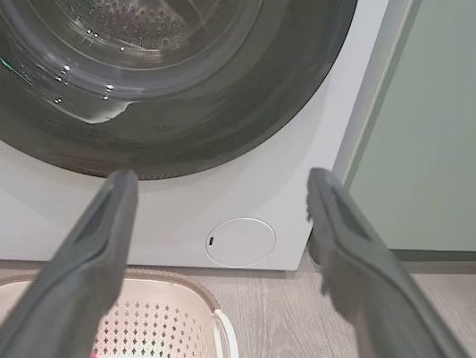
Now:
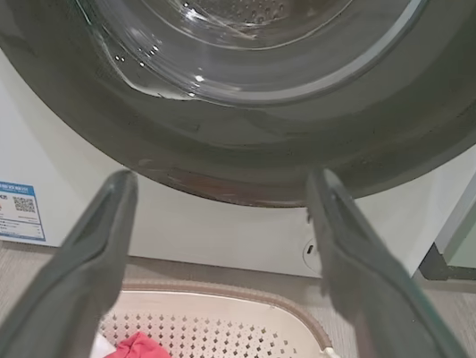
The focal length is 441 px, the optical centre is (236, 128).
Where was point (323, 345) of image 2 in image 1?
[213, 309]
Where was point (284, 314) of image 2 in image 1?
[181, 288]
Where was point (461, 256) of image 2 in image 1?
hidden
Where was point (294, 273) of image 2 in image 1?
[200, 265]
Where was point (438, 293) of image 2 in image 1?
hidden
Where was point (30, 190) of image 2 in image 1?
out of view
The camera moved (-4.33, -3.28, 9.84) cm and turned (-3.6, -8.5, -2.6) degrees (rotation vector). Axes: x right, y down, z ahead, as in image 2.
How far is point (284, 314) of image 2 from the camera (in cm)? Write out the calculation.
Match in image 1: (181, 288)
Lens distortion: small
With the camera's turn undone = (181, 288) rotated by (3.6, 8.5, 2.6) degrees = (241, 255)
Parallax in y = 255 - 314 = -59 px
Pixels from centre = 255 - 128 = 127 px
Depth = (focal length * move down - pixels from centre * move ahead) / parallax = (441 * (-3.28) - 127 * 9.84) / (-59) = (-1446.48 - 1249.68) / (-59) = -2696.16 / (-59) = 45.7 cm
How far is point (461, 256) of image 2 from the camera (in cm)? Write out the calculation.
Match in image 1: hidden, so can't triangulate
Estimated depth: about 60.0 cm
